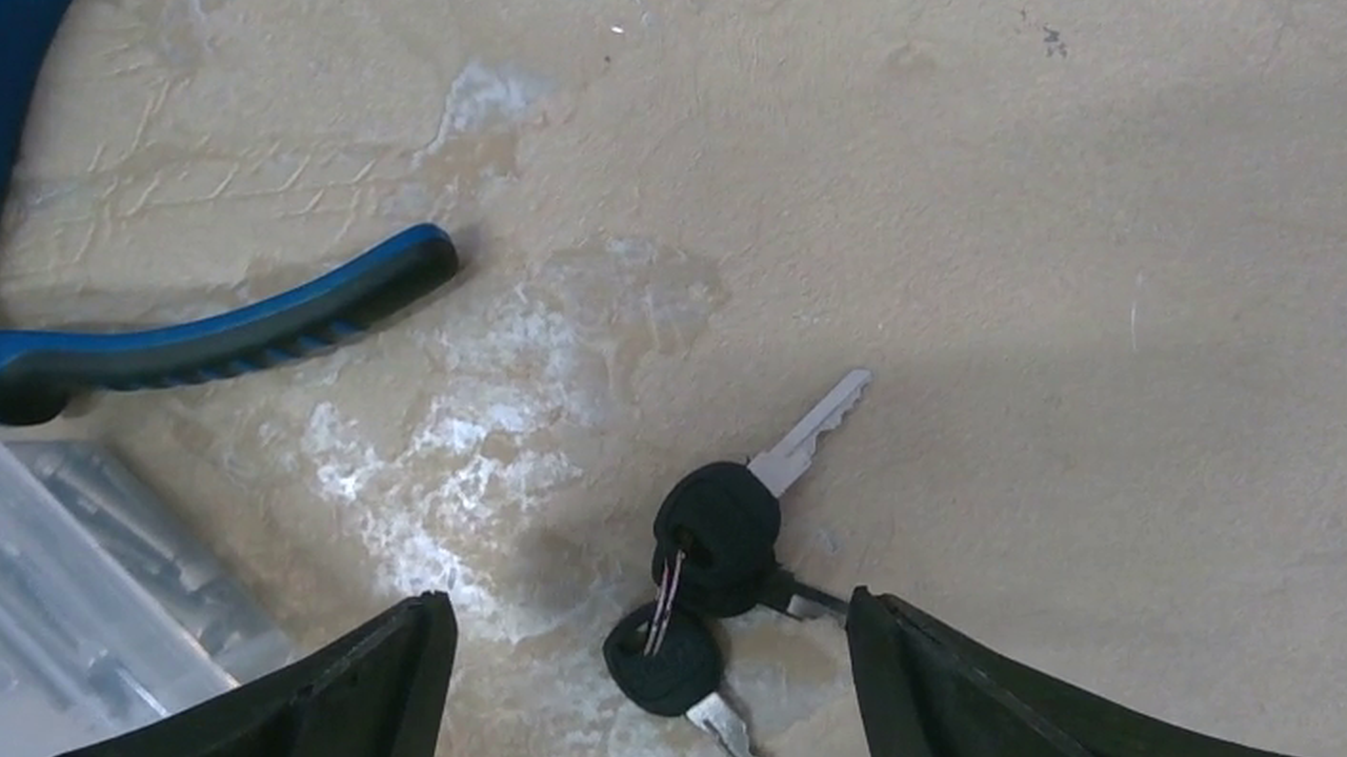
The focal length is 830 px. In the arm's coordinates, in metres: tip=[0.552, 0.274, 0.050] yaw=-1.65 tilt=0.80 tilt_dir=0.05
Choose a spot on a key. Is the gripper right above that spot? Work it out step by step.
Key: at (667, 683)
Going straight down, the gripper lands at: (663, 582)
Offset right in the picture ~ 0.001 m
Offset up in the picture ~ -0.022 m
Picture right, in the arm's axes = (cos(yaw), sin(yaw)) = (cos(-1.65), sin(-1.65)) = (-0.079, -0.997)
Picture up, in the arm's axes = (-sin(yaw), cos(yaw)) = (0.997, -0.079)
Move = offset right * picture right + offset up * picture up = 0.001 * (-0.079, -0.997) + (-0.022) * (0.997, -0.079) = (-0.022, 0.001) m
New position = tip + move = (0.552, 0.274) + (-0.022, 0.001) = (0.530, 0.275) m
Length of the move = sqrt((-0.022)**2 + 0.001**2) = 0.022 m
Lined up (within 0.02 m)? 0.022 >= 0.02, so no
